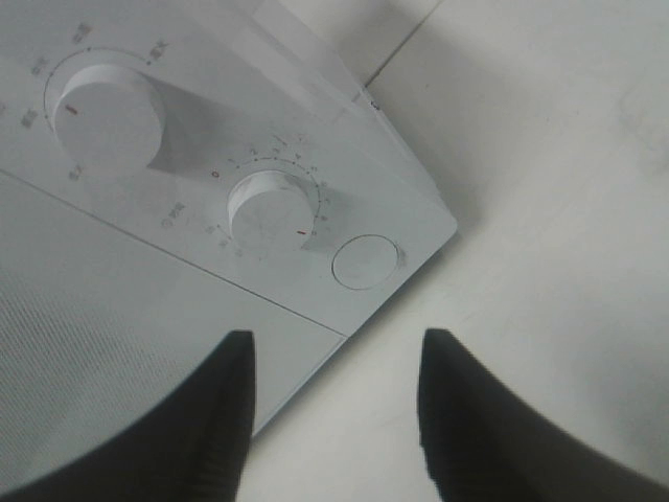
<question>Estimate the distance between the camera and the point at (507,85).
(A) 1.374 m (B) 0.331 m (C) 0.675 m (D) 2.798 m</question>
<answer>(B)</answer>
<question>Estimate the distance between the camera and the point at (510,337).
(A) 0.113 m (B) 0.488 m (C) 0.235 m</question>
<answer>(C)</answer>
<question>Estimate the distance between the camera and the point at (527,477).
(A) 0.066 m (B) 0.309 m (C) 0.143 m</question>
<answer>(A)</answer>
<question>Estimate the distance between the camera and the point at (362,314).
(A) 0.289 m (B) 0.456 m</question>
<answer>(A)</answer>
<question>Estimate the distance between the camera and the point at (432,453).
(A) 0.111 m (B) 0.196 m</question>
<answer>(A)</answer>
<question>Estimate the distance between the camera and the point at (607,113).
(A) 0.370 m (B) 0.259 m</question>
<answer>(B)</answer>
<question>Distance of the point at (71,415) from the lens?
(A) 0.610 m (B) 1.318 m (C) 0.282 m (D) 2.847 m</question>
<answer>(C)</answer>
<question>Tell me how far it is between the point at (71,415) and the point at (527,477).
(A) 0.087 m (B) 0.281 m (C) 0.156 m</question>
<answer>(B)</answer>
